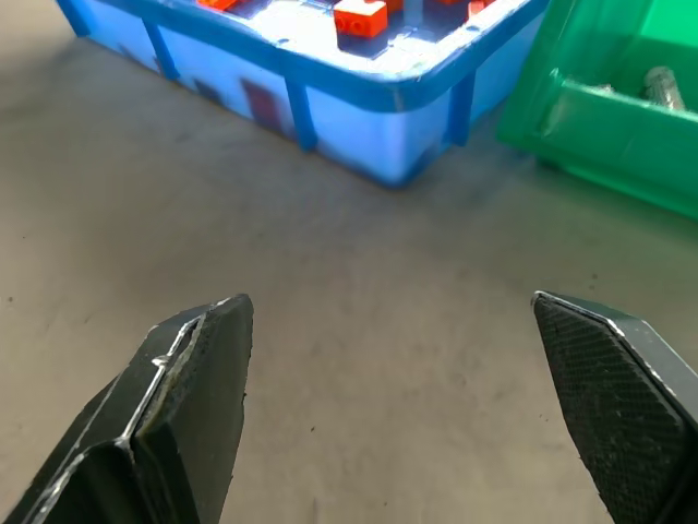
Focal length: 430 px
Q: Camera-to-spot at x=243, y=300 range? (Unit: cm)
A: 9.9 centimetres
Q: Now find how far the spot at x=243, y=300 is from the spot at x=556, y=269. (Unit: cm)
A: 12.6 centimetres
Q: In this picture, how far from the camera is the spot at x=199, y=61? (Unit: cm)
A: 24.3 centimetres
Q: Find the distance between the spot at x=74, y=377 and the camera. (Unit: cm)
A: 15.3 centimetres
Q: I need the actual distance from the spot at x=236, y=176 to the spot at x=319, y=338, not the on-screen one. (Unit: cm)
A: 10.3 centimetres
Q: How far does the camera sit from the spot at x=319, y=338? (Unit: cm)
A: 15.4 centimetres
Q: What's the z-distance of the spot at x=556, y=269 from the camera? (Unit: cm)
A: 16.7 centimetres
